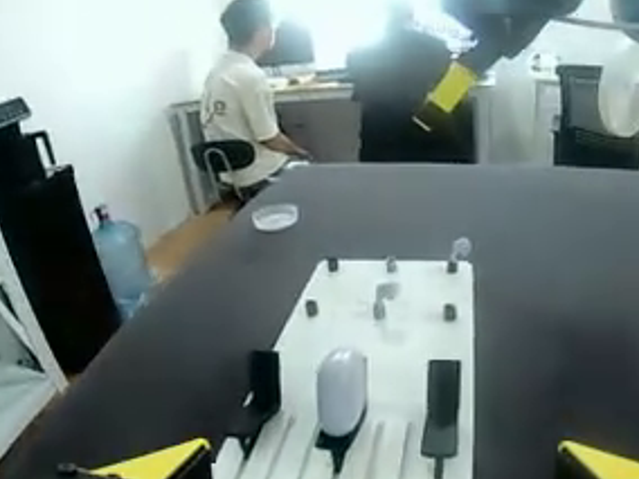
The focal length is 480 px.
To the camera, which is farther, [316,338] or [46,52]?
[46,52]

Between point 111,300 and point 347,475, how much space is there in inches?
67.74

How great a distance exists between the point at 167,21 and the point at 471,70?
2.523 meters

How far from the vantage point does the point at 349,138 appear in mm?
2530

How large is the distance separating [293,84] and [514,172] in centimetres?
191.6

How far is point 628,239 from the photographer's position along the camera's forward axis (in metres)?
0.471

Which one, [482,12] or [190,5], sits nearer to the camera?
[482,12]

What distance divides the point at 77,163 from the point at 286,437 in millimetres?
2072

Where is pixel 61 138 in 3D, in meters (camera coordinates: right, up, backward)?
(-1.167, 0.467, -1.877)

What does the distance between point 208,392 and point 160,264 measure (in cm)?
203.6

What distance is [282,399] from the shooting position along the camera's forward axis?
0.319 meters

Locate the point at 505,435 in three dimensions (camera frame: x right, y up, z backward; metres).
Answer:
(0.115, -0.123, -0.264)

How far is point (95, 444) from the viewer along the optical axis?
0.304 meters

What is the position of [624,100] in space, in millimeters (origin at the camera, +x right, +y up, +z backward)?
(921, 456, -1200)

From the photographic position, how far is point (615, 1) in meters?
0.397

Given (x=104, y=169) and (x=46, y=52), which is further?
(x=104, y=169)

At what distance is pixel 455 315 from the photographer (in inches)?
14.77

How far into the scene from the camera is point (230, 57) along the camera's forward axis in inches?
71.28

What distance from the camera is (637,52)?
3.681ft

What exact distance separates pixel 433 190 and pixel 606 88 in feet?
3.275

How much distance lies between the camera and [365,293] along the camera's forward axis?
1.427ft

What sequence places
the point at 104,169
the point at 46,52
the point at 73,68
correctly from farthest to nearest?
1. the point at 104,169
2. the point at 73,68
3. the point at 46,52

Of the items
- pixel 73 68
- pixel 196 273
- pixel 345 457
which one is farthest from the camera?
pixel 73 68
